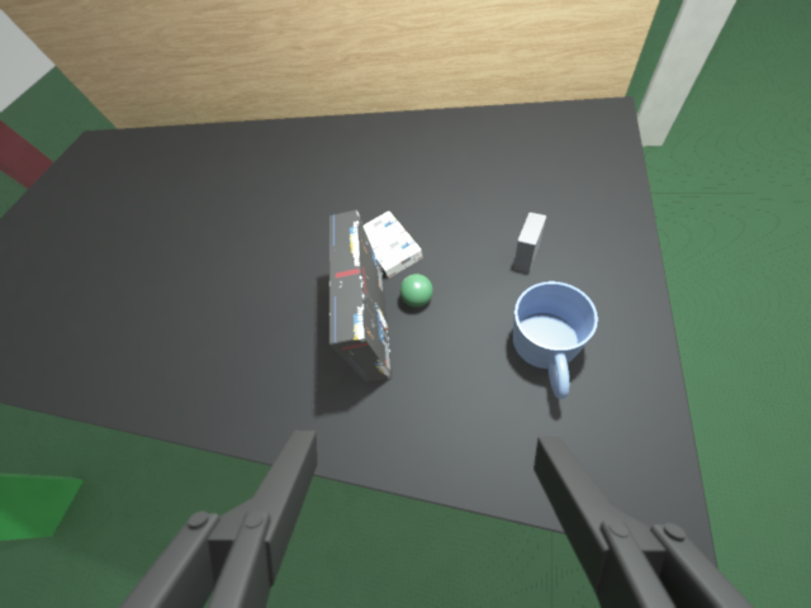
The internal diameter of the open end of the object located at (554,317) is 7 centimeters.
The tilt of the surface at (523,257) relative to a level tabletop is 89°.
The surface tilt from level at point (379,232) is 0°.
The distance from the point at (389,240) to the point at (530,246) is 20 centimeters.
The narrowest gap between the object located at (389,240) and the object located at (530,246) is 13 centimeters.
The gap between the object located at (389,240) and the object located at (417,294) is 3 centimeters.
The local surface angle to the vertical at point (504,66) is 0°.
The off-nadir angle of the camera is 31°.
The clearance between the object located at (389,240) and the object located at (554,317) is 16 centimeters.
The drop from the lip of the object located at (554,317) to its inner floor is 6 centimeters.
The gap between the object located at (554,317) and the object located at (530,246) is 6 centimeters.
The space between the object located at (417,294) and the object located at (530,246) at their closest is 11 centimeters.
